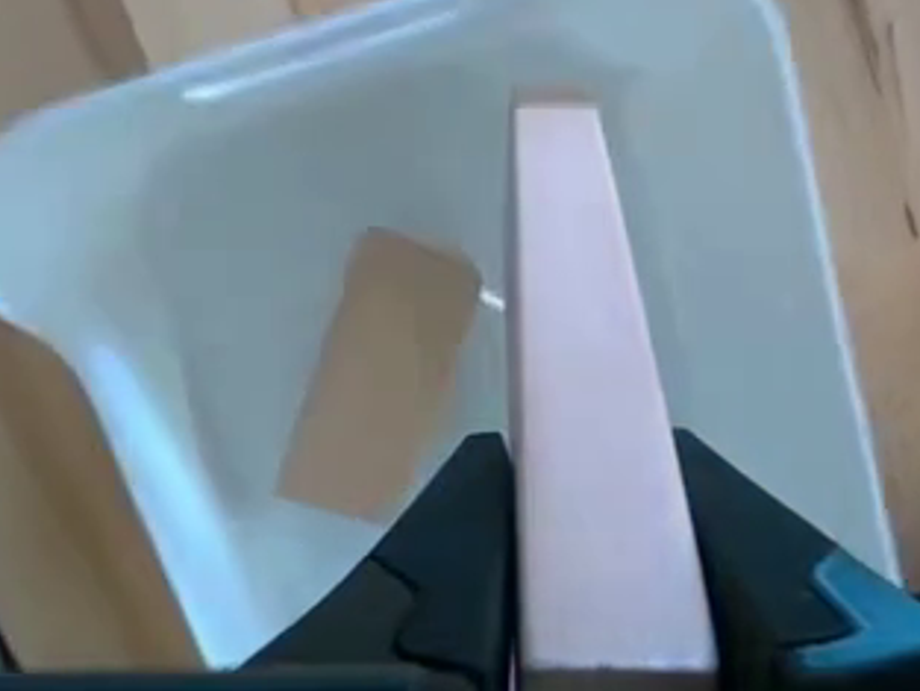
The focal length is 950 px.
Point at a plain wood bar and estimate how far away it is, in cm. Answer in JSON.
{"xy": [568, 369], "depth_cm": 9.7}
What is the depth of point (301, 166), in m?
0.235
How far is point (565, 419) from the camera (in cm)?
9.1
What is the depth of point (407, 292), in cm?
24.5
